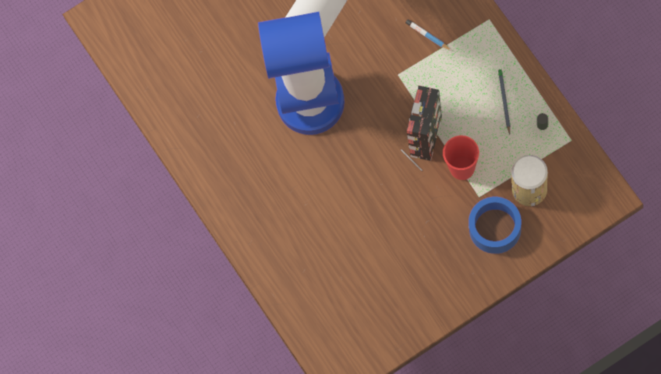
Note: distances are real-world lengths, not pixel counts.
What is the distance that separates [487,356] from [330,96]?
2.945 feet

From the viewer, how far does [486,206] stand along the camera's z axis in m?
5.22

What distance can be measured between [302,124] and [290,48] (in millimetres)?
537

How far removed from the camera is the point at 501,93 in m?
5.31

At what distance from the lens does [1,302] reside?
19.496ft

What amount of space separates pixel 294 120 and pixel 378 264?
1.051 feet

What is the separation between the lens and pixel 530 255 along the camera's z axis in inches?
205.52

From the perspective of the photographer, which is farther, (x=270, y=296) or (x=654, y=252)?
(x=654, y=252)

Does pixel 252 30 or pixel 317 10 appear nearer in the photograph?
pixel 317 10

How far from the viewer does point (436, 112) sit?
5.18 metres

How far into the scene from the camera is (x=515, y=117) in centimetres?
529.8

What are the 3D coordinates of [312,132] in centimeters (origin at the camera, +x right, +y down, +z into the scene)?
(-3.3, -10.3, 530.3)

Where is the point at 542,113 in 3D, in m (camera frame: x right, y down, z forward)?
(0.401, -0.139, 5.256)

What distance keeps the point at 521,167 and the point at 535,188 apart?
0.160 feet

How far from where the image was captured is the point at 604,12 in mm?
6033

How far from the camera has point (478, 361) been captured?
5833 millimetres
